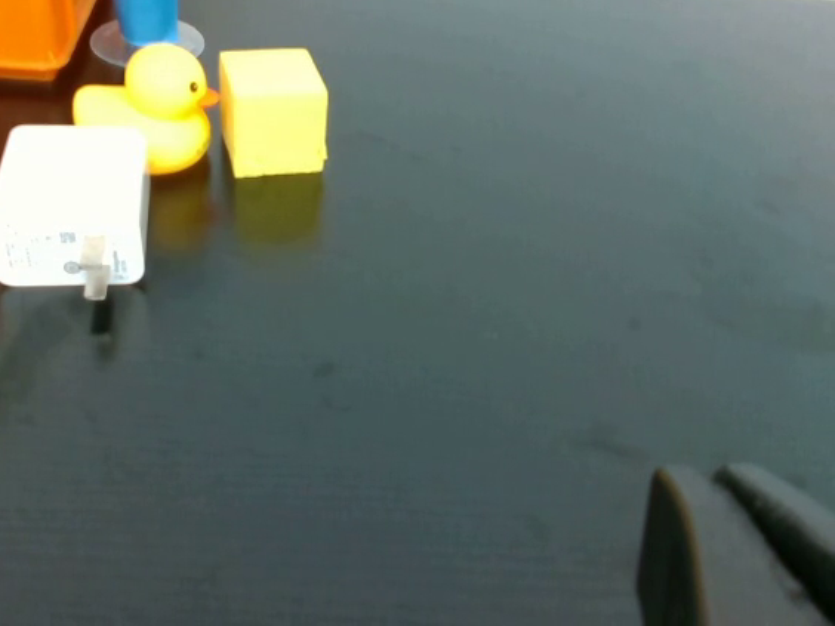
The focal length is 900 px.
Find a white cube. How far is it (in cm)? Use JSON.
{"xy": [70, 188], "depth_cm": 30.5}
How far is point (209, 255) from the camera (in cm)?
33.5
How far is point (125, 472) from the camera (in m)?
0.26
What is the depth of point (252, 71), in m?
0.36
